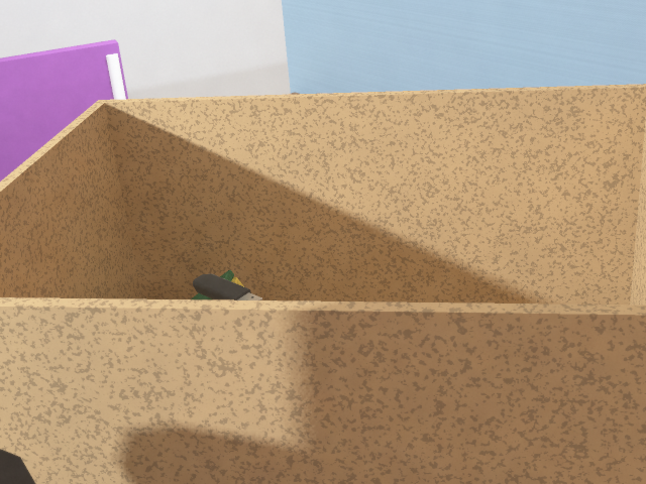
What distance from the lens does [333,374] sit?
389 millimetres

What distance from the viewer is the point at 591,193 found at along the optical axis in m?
0.641

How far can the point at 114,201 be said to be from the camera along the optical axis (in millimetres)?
688

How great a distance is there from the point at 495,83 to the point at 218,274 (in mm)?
504

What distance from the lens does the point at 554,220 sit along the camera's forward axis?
0.655m

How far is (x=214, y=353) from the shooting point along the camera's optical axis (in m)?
0.394

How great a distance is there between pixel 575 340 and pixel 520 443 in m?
0.057

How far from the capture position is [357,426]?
400 mm

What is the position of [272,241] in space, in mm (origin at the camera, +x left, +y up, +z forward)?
(40, 0, 700)

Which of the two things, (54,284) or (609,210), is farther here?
(609,210)

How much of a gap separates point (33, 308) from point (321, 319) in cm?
12.9

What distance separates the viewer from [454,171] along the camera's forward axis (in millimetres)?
650

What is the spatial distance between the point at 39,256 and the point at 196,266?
0.169 meters

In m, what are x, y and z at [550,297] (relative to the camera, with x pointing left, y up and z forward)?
(-0.173, -0.042, 0.684)

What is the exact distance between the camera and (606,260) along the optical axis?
2.176 ft

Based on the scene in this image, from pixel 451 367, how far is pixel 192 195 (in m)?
0.361

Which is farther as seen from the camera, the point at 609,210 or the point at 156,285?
the point at 156,285

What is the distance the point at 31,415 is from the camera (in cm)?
42.7

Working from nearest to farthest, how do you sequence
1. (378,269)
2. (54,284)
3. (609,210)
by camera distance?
(54,284) < (609,210) < (378,269)

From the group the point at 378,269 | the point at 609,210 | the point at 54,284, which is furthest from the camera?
the point at 378,269

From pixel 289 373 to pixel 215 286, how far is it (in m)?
0.213

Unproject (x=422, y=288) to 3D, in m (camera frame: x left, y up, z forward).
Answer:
(-0.077, -0.036, 0.698)
